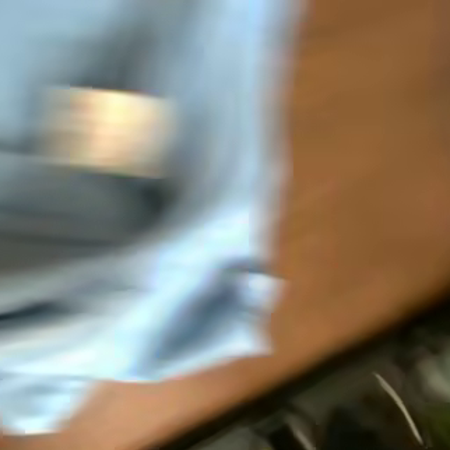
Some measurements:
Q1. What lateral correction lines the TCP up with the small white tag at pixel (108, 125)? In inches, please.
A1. left: 0.8 inches

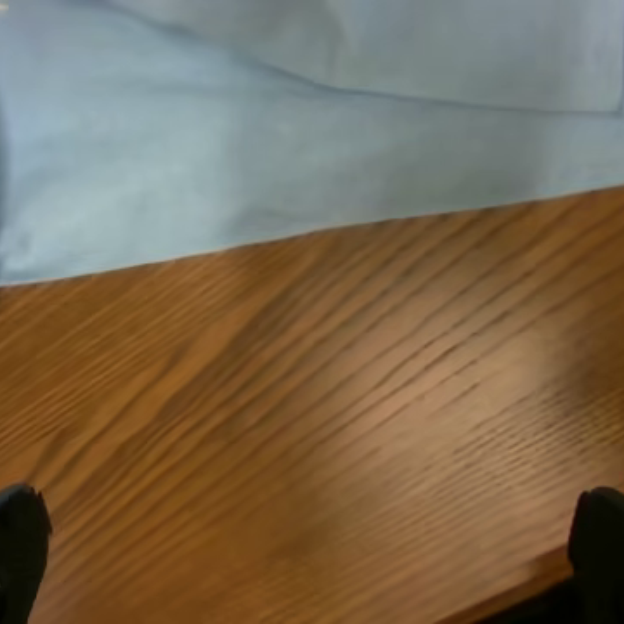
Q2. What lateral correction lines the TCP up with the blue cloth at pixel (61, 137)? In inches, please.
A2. left: 3.7 inches

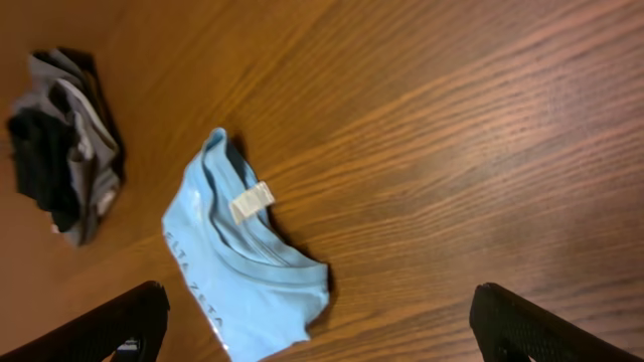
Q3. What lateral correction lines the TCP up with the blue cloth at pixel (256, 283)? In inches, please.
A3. left: 2.4 inches

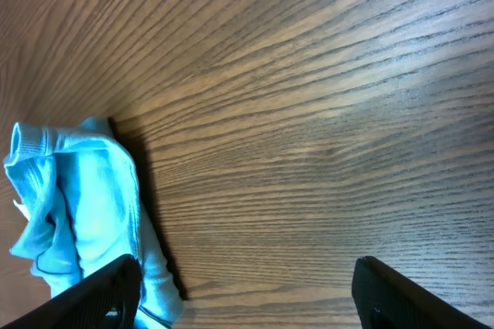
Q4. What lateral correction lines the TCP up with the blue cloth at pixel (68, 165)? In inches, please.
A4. left: 6.2 inches

